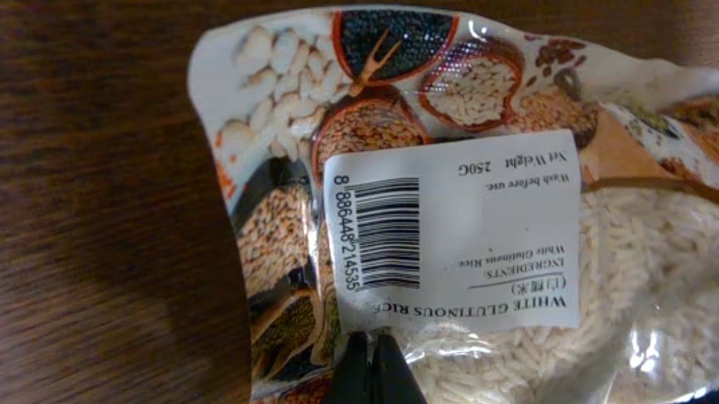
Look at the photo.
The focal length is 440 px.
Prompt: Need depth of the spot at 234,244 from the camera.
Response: Estimated at 7.7 cm.

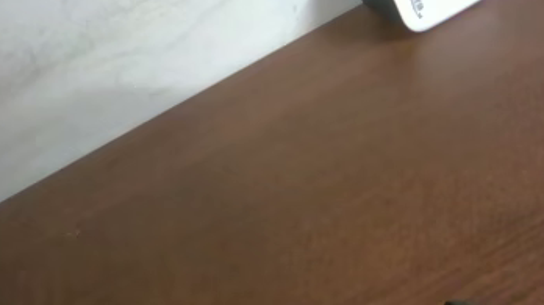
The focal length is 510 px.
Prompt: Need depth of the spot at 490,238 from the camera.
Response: Estimated at 30.0 cm.

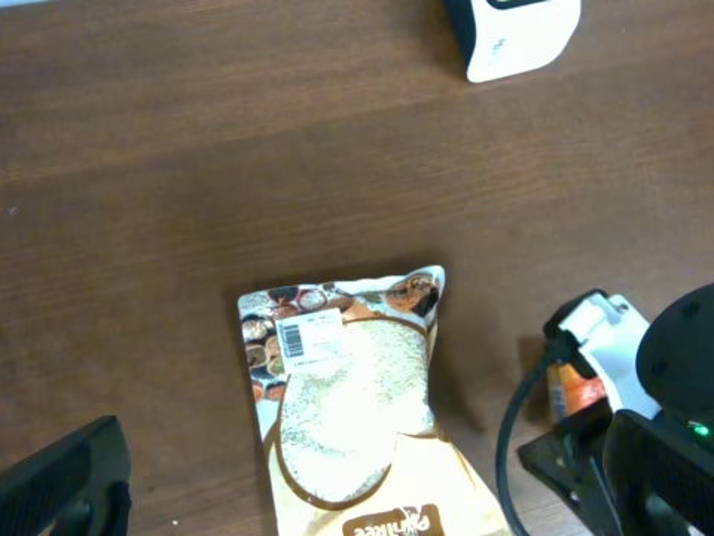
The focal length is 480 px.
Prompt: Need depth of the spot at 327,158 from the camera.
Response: Estimated at 39.7 cm.

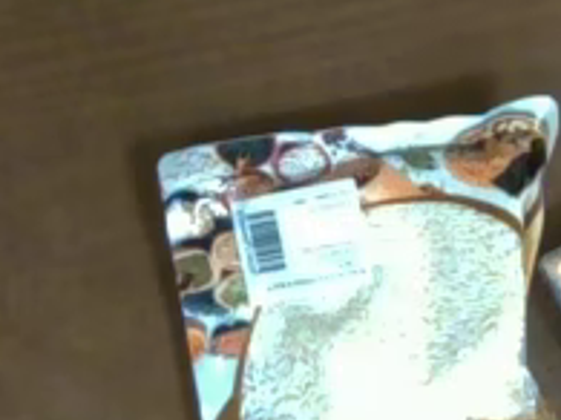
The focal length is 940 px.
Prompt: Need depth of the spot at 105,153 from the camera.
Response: Estimated at 38.0 cm.

